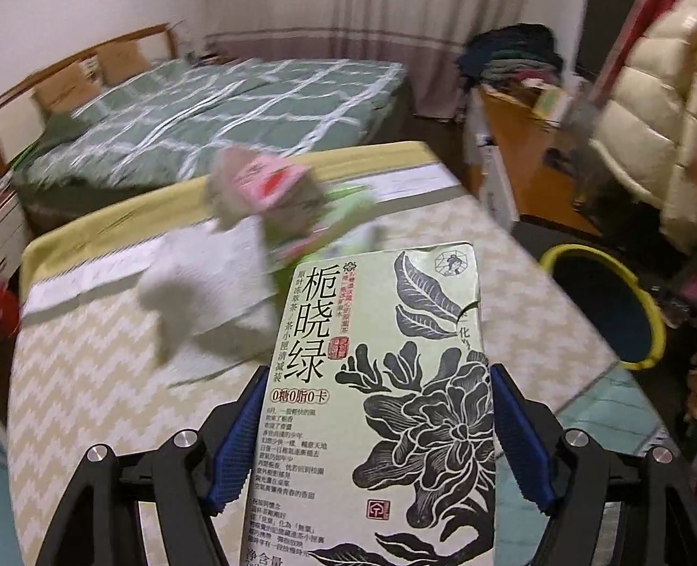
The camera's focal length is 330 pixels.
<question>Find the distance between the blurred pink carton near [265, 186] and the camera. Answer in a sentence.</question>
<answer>The distance from the camera to the blurred pink carton near [265, 186] is 27.3 centimeters.</answer>
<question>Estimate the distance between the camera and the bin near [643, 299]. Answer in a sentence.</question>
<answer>The distance from the camera to the bin near [643, 299] is 37.5 centimeters.</answer>
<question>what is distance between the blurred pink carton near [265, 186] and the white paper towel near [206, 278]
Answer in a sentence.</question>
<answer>The white paper towel near [206, 278] lies at a distance from the blurred pink carton near [265, 186] of about 9.3 centimeters.</answer>
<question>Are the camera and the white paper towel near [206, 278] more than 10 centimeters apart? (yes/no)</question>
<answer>yes</answer>
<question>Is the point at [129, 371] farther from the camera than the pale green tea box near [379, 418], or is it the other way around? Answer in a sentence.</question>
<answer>Of the point at [129, 371] and the pale green tea box near [379, 418], the more distant from the viewpoint is the point at [129, 371].</answer>
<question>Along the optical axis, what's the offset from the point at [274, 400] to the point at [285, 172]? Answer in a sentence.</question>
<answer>Along the viewing axis, the point at [285, 172] lies beyond the point at [274, 400] by 16.7 centimeters.</answer>
